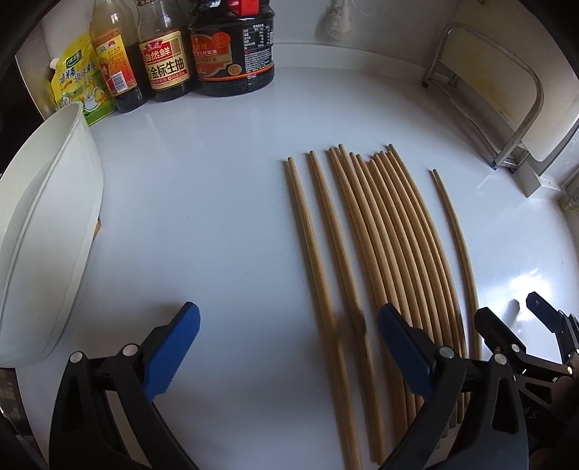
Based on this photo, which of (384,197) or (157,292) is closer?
(157,292)

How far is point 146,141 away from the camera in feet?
0.601

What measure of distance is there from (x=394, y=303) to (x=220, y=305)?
10.5cm

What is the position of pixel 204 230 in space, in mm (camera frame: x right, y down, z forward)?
(-57, -8, 141)

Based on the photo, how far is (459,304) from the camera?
12.4 cm

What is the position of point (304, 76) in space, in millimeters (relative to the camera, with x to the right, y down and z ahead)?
(21, -232, 246)

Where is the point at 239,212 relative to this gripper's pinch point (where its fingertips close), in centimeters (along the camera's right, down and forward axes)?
(-3.4, -5.5, 1.7)

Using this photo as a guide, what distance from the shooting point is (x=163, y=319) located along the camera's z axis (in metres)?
0.115

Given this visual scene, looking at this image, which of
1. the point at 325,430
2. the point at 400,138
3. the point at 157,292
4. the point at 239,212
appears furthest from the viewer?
the point at 400,138

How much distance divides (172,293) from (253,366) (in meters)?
0.066

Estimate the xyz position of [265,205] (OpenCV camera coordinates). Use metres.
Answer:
(-0.016, -0.025, 0.151)

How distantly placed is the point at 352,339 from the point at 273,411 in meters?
0.062

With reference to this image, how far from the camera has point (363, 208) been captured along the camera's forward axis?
0.149m

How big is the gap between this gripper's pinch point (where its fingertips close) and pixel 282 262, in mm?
23

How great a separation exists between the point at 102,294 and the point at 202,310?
0.283 feet

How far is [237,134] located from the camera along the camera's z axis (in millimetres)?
183

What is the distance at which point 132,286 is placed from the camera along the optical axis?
0.399 feet

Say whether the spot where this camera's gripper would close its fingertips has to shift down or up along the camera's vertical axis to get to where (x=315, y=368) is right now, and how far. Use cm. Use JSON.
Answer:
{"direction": "down", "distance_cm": 3.6}

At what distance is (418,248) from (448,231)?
0.046 m

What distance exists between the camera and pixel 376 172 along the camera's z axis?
0.165 metres

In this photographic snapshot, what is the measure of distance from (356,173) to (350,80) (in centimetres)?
20.4

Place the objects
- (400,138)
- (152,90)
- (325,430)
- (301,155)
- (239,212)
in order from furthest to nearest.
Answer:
(152,90)
(400,138)
(301,155)
(239,212)
(325,430)

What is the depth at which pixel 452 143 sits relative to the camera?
0.206m

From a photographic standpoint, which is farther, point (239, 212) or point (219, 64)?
point (219, 64)

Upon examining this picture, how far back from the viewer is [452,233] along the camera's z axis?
0.149 meters

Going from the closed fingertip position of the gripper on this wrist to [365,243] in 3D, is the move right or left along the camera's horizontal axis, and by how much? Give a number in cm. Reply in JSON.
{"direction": "right", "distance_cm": 5.0}

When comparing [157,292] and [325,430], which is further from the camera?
[157,292]
